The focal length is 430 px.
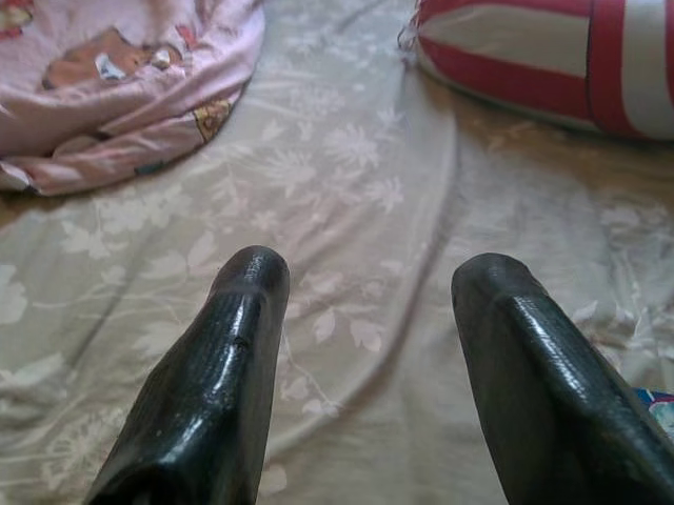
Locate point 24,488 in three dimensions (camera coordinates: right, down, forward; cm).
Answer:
(-22.3, 16.9, 30.1)

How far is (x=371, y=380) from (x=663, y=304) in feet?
1.29

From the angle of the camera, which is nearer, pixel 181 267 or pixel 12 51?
pixel 181 267

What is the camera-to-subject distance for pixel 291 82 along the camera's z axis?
68.2cm

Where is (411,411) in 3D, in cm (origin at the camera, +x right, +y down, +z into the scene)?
(6.5, 14.2, 37.6)

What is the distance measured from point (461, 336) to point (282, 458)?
0.28 meters

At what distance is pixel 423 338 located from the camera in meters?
0.42

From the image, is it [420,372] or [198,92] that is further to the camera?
[198,92]

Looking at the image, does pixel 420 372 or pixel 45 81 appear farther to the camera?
pixel 45 81

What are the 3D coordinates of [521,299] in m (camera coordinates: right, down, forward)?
(0.032, 0.008, 0.074)

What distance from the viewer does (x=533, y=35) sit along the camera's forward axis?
2.066 ft

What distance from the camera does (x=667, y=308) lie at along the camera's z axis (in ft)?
1.67

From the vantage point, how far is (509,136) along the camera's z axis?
699 millimetres

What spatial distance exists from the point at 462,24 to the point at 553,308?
712mm

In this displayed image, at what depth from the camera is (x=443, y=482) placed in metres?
0.34

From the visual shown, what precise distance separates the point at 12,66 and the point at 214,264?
0.42 meters

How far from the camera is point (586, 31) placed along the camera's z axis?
0.61 meters

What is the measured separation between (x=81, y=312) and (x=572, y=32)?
72.7 cm

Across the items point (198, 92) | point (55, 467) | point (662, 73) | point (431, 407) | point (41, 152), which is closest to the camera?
point (55, 467)

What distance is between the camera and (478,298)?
0.286 ft

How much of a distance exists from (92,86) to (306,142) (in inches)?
10.69

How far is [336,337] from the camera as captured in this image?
16.06 inches

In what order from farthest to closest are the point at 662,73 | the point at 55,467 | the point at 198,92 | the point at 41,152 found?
the point at 662,73, the point at 198,92, the point at 41,152, the point at 55,467
